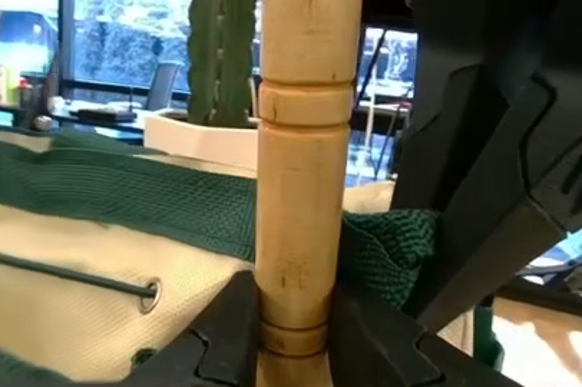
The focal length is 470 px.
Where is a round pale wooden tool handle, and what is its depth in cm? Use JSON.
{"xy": [307, 164], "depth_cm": 8.4}
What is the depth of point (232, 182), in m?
0.119
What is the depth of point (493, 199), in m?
0.091
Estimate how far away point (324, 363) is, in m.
0.098
